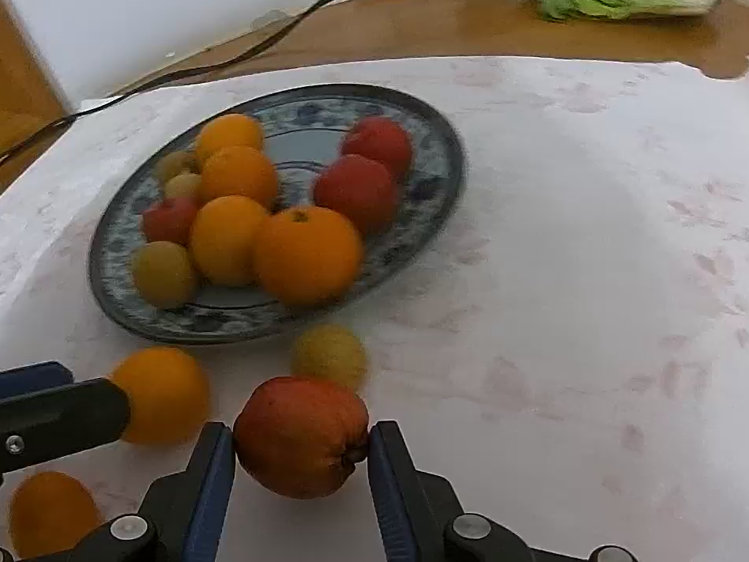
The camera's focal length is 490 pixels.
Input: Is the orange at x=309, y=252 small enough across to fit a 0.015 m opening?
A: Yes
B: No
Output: B: No
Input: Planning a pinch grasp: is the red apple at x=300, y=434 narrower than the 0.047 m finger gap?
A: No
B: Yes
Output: B: Yes
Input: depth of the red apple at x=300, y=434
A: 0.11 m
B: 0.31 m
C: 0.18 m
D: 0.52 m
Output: A: 0.11 m
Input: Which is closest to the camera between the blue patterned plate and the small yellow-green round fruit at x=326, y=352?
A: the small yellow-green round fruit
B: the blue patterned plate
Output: A: the small yellow-green round fruit
